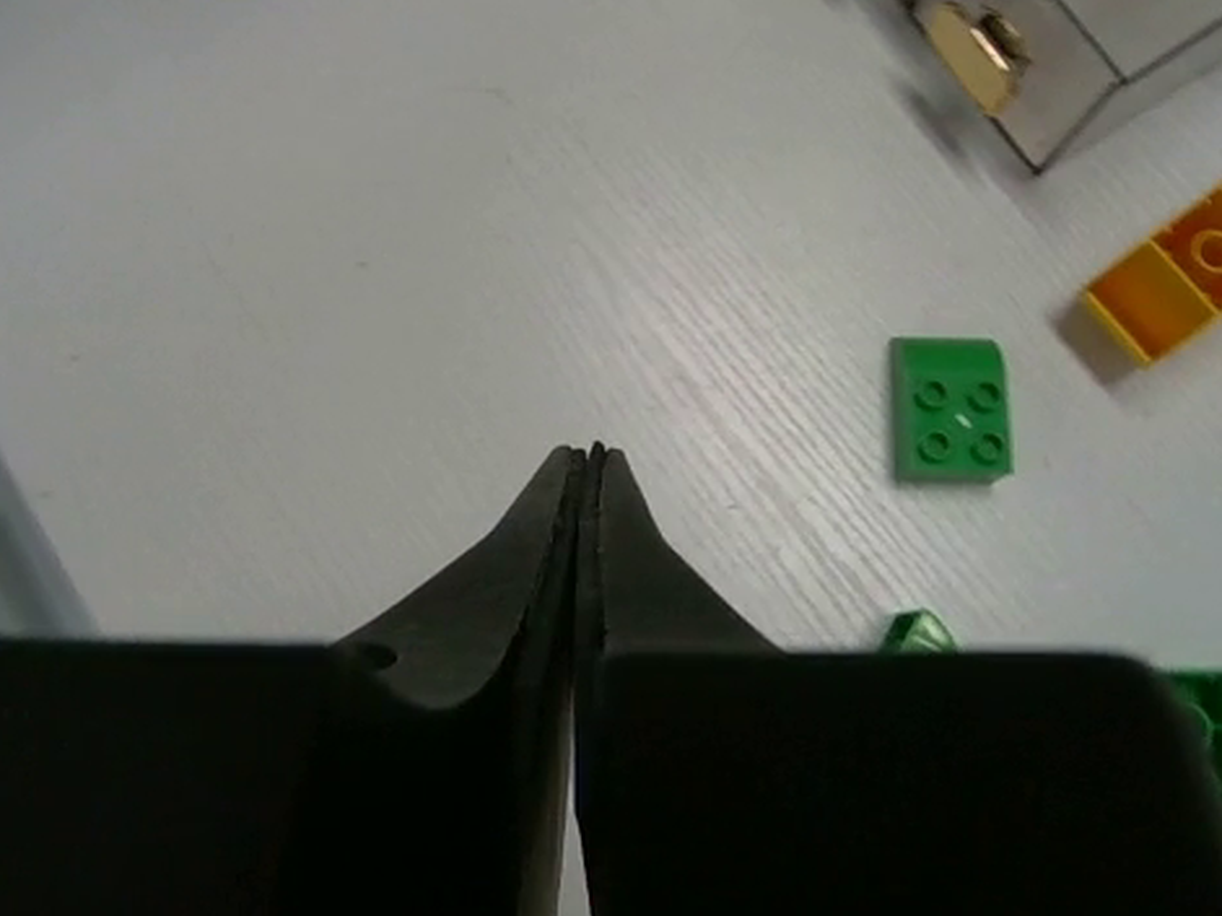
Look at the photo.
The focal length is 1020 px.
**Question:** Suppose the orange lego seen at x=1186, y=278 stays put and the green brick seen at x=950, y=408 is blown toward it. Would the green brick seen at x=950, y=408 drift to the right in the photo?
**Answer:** yes

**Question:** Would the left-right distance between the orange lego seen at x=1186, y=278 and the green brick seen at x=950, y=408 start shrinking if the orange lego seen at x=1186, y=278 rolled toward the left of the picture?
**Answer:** yes

